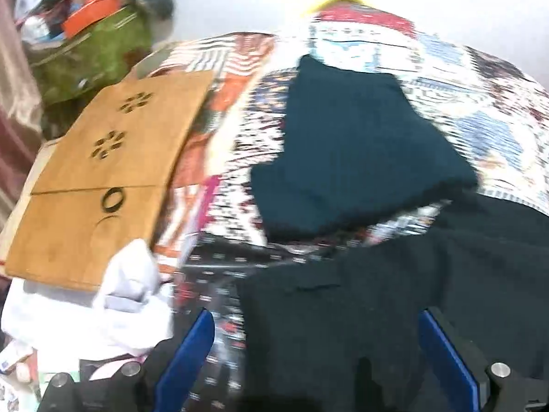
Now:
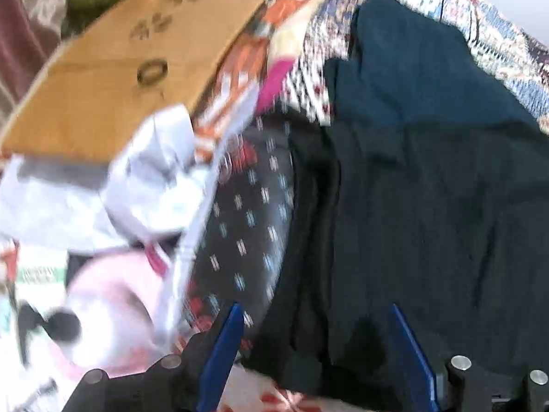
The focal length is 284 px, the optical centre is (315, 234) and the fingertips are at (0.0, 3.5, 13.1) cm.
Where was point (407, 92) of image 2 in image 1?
[336, 177]
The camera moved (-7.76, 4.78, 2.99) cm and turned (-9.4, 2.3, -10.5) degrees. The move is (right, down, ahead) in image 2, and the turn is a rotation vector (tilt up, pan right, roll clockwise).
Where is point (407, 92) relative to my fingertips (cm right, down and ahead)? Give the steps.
Same point in image 1: (336, 177)
Lens distortion: too large to triangulate
Estimated depth ~ 27.1 cm
Right of the camera ~ 10.0 cm
Down from the camera ~ -15.6 cm
From the fingertips = (right, down, depth) - fingertips = (10.0, -15.6, 27.1) - (0.0, 3.5, 13.1) = (10.0, -19.1, 14.0) cm
Between the fingers? no
